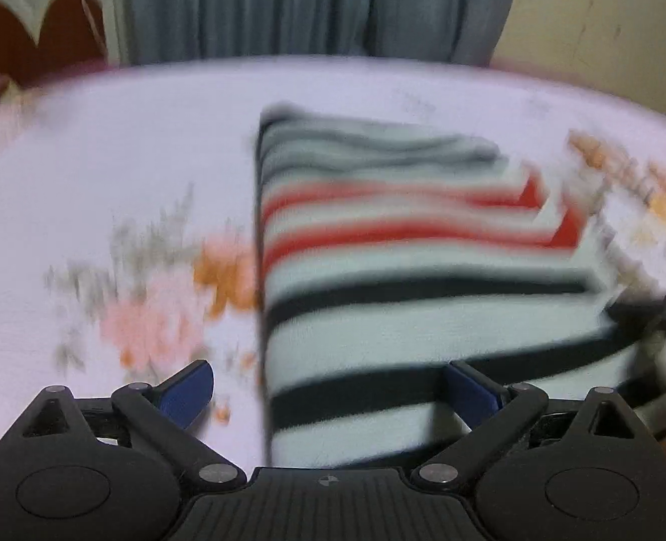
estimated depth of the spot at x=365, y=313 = 16.8 cm
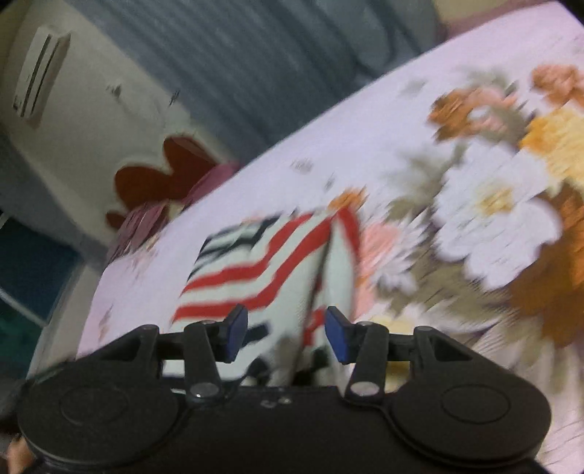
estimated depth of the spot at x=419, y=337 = 8.1 cm
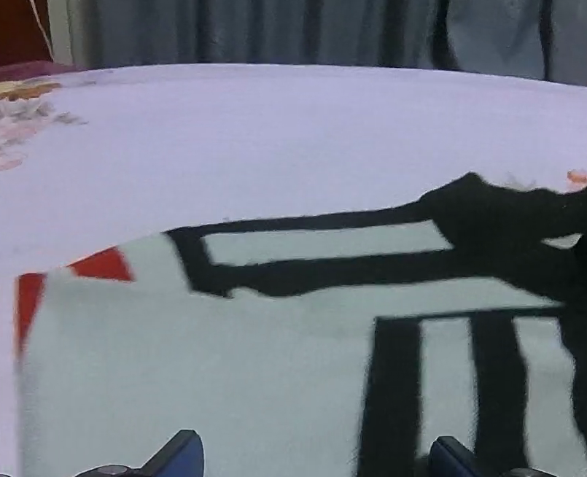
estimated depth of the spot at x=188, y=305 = 19.4 cm
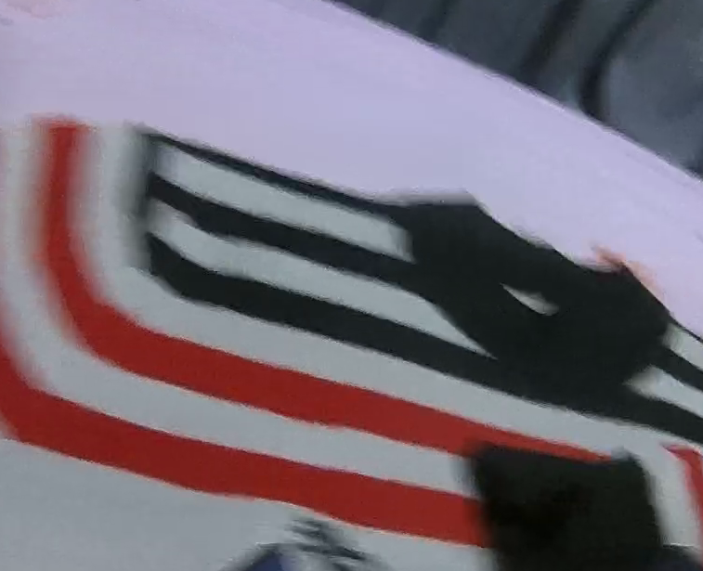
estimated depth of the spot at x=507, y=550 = 21.7 cm
